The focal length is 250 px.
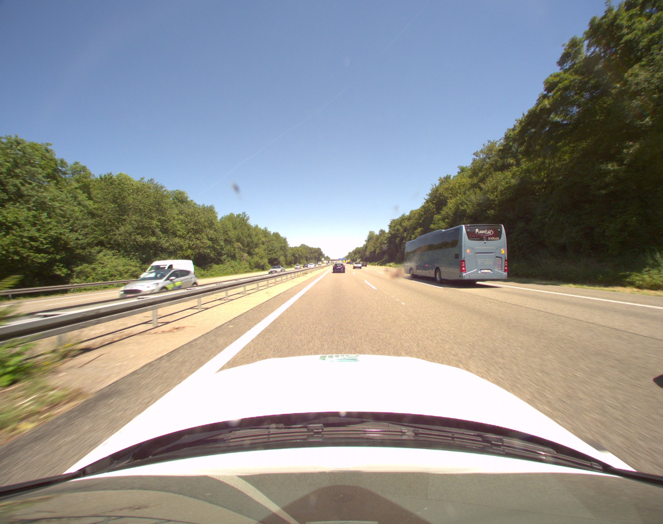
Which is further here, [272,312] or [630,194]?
[630,194]

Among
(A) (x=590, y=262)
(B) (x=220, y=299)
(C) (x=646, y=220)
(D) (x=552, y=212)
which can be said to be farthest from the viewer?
(D) (x=552, y=212)

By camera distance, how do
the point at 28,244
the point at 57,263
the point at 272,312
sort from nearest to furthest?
the point at 272,312, the point at 28,244, the point at 57,263

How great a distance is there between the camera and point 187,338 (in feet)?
16.4

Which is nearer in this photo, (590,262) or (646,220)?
(646,220)

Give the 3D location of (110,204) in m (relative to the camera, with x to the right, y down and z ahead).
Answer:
(-29.35, -7.15, 32.25)

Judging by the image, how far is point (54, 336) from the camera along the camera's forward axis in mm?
4081

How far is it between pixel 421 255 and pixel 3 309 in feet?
66.0

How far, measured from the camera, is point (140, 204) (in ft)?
113

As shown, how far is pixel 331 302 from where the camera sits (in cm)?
909

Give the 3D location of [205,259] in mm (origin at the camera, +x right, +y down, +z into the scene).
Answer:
(-29192, -181, 55227)

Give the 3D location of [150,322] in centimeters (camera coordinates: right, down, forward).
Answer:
(-487, 160, 650)

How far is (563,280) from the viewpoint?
16.3 meters

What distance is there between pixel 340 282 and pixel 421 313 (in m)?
10.9

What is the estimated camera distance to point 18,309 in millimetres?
3442

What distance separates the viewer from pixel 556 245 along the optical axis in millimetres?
19620

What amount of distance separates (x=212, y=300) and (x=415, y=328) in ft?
27.1

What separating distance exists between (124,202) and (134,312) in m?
38.6

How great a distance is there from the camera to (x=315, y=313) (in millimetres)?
7181

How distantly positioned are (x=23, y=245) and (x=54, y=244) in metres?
3.40

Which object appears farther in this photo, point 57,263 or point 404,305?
point 57,263

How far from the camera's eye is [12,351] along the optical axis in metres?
3.24

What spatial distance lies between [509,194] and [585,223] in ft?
22.5
